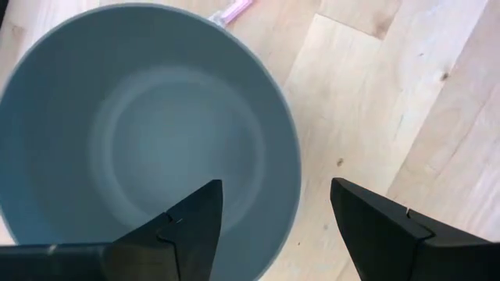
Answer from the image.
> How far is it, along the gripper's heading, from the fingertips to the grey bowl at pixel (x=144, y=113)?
7.5 centimeters
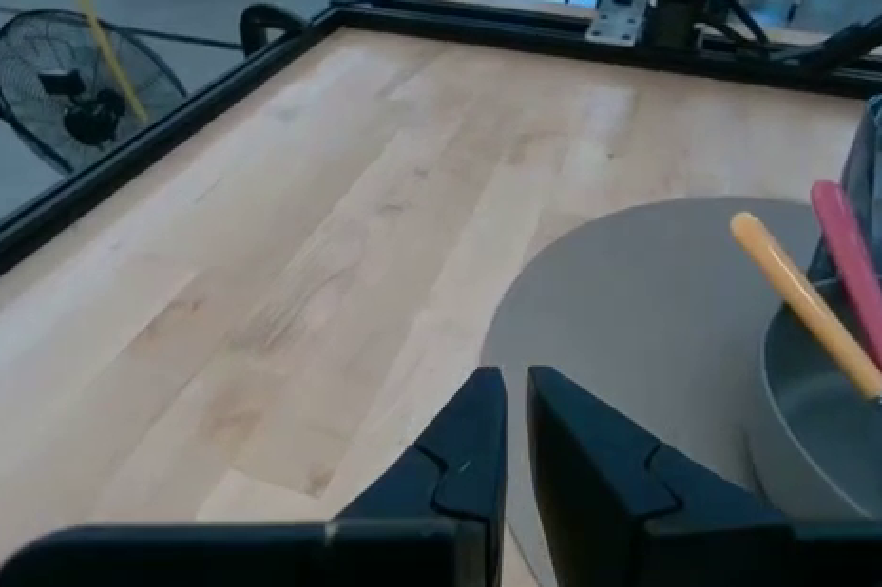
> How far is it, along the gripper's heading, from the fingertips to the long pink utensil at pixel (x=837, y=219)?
18.7 centimeters
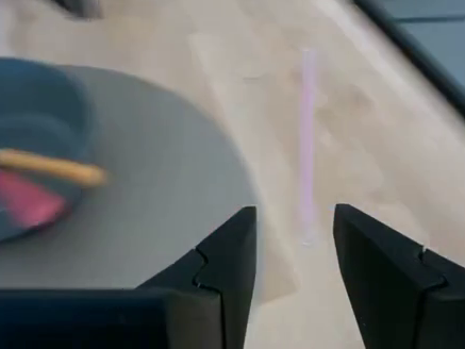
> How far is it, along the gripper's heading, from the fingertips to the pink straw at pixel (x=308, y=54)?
41.9 centimeters
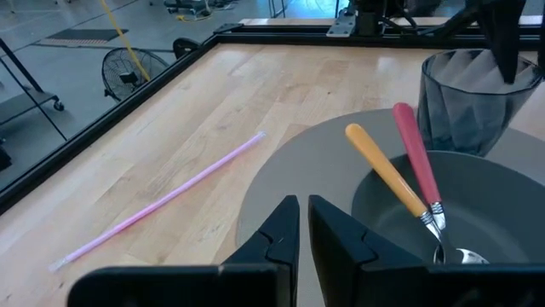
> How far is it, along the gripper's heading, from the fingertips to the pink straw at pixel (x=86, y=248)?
14.7 centimeters
